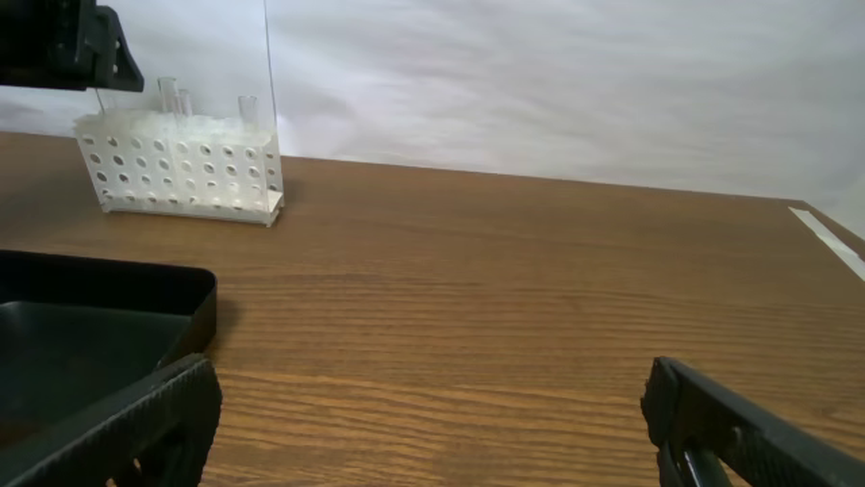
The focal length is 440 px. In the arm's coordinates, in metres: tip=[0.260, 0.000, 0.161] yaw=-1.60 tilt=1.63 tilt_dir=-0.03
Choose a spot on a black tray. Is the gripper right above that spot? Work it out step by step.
Black tray: at (103, 318)
Spot straight below the gripper: below the image
Error right in the image ≈ -0.245 m
Error up in the image ≈ 0.167 m
Image right, in the arm's axes = (cos(yaw), sin(yaw)) = (cos(-1.60), sin(-1.60)) = (-0.029, -1.000)
Image up, in the arm's axes = (-sin(yaw), cos(yaw)) = (1.000, -0.029)
Move = error right × image right + error up × image up = -0.245 × (-0.029, -1.000) + 0.167 × (1.000, -0.029) = (0.174, 0.240) m
Goal = tip + move = (0.260, 0.000) + (0.174, 0.240) = (0.434, 0.240) m
Distance to move = √(0.174² + 0.240²) = 0.296 m
Lined up (within 0.02 m)? 0.296 ≥ 0.02, so no
